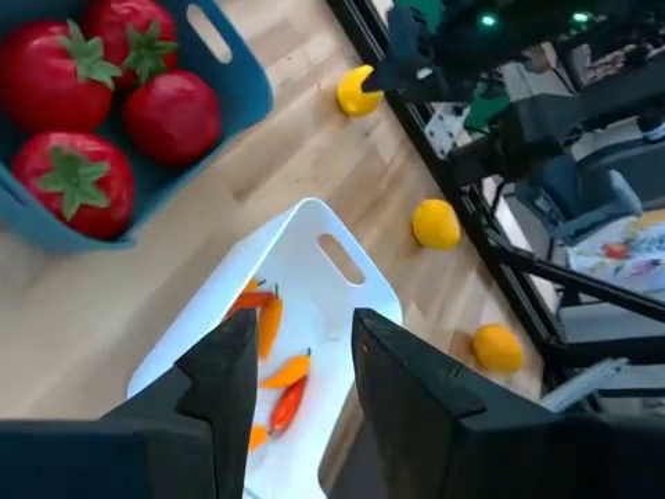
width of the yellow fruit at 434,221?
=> 0.056 m
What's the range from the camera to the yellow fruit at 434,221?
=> 0.549 m
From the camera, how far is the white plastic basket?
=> 0.407 m
